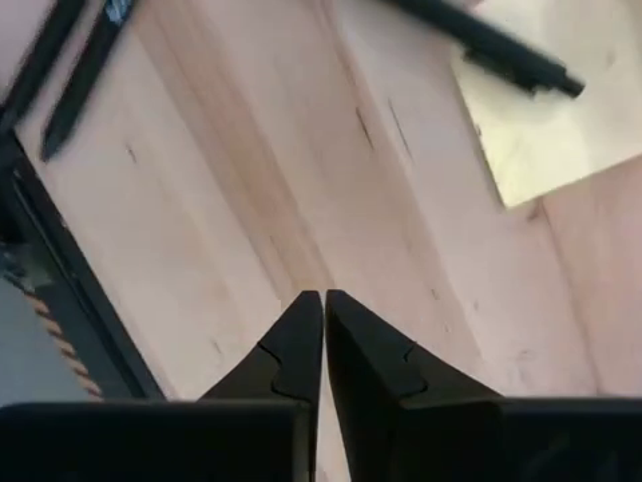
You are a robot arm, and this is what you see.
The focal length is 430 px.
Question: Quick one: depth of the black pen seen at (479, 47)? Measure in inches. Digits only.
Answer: 6.3

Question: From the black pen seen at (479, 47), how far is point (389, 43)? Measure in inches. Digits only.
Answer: 1.3

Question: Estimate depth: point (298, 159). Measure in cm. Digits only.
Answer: 17.1

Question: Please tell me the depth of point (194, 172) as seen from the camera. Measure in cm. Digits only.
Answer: 17.2

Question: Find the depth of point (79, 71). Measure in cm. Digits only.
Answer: 15.9

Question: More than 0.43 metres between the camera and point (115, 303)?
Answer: no

